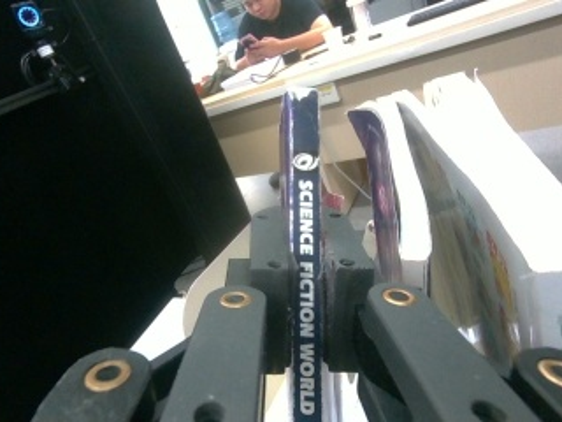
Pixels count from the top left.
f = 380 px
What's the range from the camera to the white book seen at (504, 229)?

11 centimetres

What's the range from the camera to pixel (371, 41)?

149 centimetres

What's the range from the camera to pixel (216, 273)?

34 centimetres

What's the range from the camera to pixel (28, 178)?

113 centimetres

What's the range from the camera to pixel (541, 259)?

10 centimetres

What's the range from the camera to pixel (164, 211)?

161 centimetres

